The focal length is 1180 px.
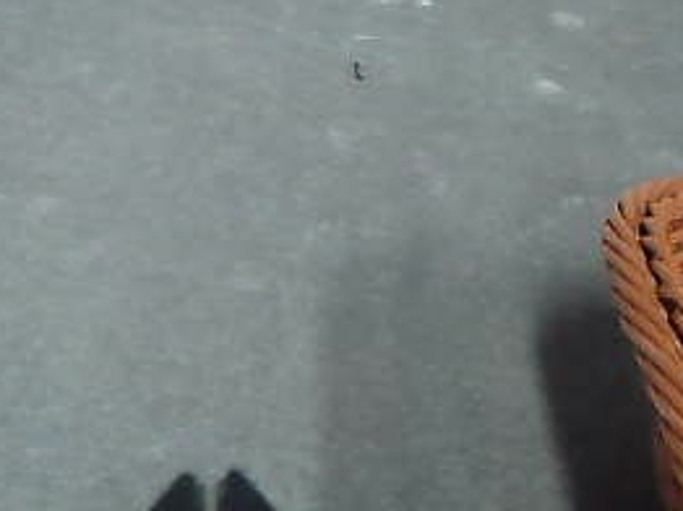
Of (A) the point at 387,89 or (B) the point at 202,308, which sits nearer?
(B) the point at 202,308

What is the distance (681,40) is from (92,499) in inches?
15.29

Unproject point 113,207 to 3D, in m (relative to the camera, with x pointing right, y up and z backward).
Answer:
(-0.073, 0.015, -0.376)

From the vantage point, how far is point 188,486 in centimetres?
13.2

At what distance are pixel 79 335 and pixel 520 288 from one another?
0.14 metres

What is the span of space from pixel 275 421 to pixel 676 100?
0.894 ft

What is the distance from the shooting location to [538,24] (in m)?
0.55

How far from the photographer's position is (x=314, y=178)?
41.0 centimetres

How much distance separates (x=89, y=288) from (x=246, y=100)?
0.13 m

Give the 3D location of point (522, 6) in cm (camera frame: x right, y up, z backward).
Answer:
(8.5, 11.8, -56.6)

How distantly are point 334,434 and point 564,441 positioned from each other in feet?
0.20

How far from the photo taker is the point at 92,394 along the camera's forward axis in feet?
1.00

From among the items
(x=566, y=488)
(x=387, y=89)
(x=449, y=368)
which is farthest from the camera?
(x=387, y=89)

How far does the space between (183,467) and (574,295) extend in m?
0.15

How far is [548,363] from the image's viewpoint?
0.35 m

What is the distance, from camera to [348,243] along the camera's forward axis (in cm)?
38.2

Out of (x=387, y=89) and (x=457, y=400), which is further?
(x=387, y=89)

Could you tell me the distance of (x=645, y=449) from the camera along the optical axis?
1.070ft

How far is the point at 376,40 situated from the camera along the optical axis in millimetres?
510

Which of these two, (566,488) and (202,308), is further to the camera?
(202,308)

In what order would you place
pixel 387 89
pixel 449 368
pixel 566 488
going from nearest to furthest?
pixel 566 488 < pixel 449 368 < pixel 387 89

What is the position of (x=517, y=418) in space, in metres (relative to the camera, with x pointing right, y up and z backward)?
(0.047, -0.044, -0.327)

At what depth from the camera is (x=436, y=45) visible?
51.4cm
